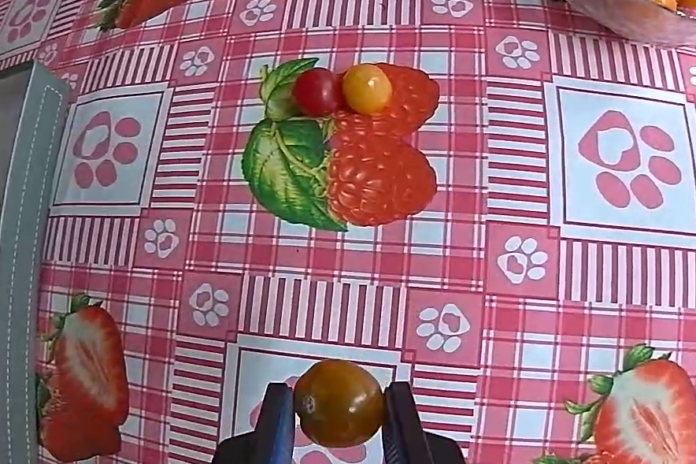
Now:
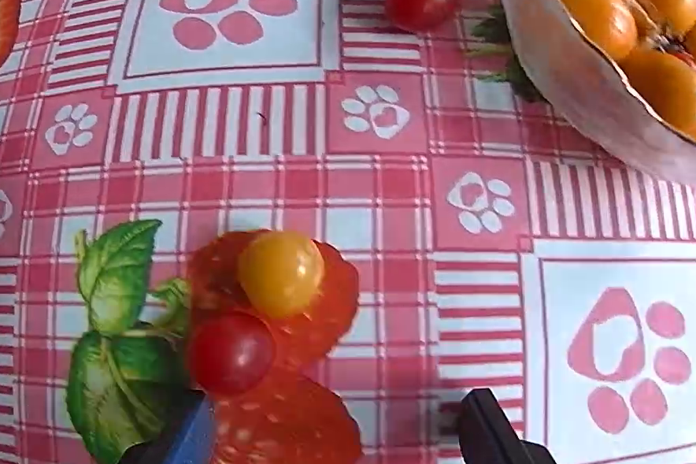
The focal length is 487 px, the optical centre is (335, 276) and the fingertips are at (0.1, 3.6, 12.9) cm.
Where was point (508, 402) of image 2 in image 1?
[536, 168]
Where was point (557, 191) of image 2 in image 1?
[570, 50]
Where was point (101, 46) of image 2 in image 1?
out of view
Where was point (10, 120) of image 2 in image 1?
[212, 9]
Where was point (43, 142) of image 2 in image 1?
[238, 19]
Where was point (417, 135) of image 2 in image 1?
[477, 16]
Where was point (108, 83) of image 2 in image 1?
out of view
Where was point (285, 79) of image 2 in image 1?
out of view
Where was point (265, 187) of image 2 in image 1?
[384, 40]
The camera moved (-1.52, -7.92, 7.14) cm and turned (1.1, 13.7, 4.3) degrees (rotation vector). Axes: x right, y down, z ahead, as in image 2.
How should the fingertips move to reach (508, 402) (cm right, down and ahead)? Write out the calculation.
Match in image 1: (536, 168)
Lens distortion: too large to triangulate
Depth by eye: about 12.5 cm
Right of the camera: about 4.8 cm
Down from the camera: about 3.5 cm
From the fingertips = (right, down, depth) - fingertips = (4.8, 3.5, 12.5) - (0.1, 3.6, 12.9) = (4.7, -0.1, -0.4) cm
Between the fingers? maybe
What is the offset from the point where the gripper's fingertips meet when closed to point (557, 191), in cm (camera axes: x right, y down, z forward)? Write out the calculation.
Match in image 1: (570, 50)
Lens distortion: too large to triangulate
Depth by eye: about 13.5 cm
Right of the camera: about 6.8 cm
Down from the camera: about -2.6 cm
From the fingertips = (right, down, depth) - fingertips = (6.8, -2.6, 13.5) - (0.1, 3.6, 12.9) = (6.7, -6.2, 0.6) cm
Between the fingers? no
